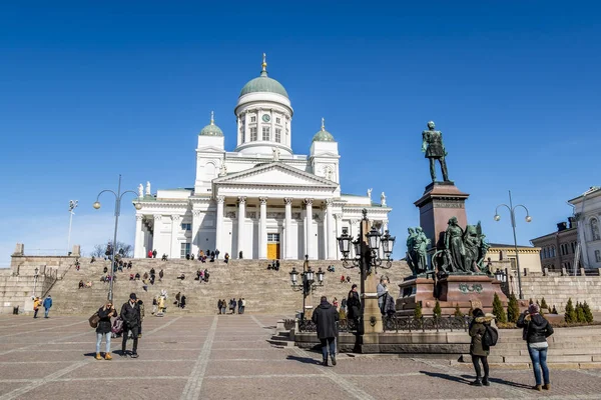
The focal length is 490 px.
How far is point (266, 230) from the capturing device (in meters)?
62.7

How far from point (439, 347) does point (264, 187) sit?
161 feet

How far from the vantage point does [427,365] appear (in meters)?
11.2

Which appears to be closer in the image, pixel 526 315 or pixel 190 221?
pixel 526 315

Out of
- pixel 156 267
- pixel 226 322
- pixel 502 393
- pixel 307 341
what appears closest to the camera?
pixel 502 393

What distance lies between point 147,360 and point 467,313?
8.92m

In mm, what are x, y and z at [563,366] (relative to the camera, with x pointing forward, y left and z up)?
(11328, -6072, -3851)

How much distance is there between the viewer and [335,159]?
72875 millimetres

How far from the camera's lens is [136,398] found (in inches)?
315

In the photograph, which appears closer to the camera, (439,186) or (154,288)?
(439,186)

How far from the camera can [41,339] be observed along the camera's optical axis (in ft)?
59.8

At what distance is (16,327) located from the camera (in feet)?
79.4

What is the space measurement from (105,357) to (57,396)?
488 cm

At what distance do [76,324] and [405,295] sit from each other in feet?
61.9

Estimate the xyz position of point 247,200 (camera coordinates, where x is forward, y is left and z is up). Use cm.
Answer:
(6216, 666, -6)

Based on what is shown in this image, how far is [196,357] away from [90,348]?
14.9ft

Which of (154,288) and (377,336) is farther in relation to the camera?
(154,288)

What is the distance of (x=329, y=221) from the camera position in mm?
61812

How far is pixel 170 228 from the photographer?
6625 centimetres

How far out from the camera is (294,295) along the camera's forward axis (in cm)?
3928

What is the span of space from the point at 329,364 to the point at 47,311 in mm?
26456

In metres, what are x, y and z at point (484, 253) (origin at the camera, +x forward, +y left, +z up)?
(15.88, -5.95, -1.73)

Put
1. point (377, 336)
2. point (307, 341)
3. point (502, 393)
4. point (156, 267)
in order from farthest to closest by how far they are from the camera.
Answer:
1. point (156, 267)
2. point (307, 341)
3. point (377, 336)
4. point (502, 393)
